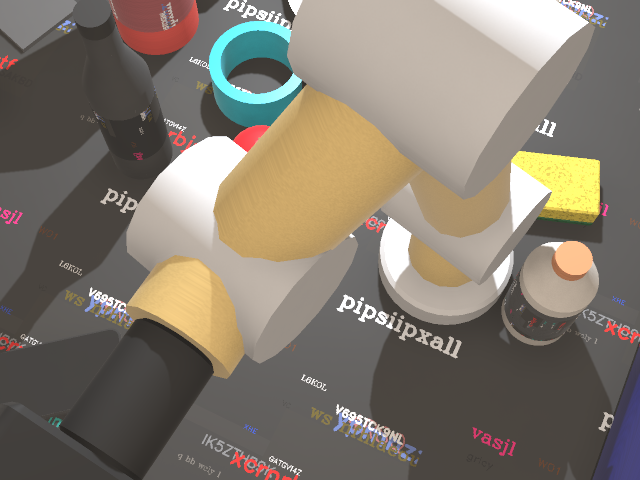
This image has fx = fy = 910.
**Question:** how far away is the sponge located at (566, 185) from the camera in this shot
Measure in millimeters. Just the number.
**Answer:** 880

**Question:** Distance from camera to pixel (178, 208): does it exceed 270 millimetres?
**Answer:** yes

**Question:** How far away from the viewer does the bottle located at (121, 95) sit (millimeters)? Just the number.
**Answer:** 778

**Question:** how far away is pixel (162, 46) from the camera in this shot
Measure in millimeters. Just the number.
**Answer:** 958

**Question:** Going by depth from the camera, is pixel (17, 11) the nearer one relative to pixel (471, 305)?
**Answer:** no

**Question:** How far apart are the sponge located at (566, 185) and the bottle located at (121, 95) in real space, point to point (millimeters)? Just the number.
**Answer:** 428

